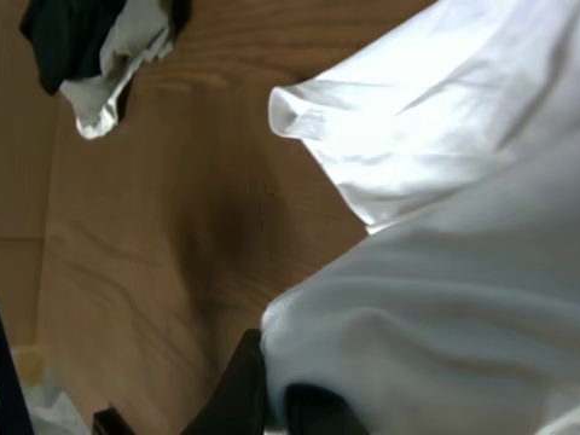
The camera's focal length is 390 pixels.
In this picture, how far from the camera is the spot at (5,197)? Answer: 26.5 in
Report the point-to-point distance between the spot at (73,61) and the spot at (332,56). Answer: 11.6 in
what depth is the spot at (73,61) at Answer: 15.7 in
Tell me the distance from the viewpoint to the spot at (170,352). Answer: 15.4 in
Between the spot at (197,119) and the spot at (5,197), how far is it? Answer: 20.2 in
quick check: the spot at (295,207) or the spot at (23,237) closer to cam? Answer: the spot at (295,207)
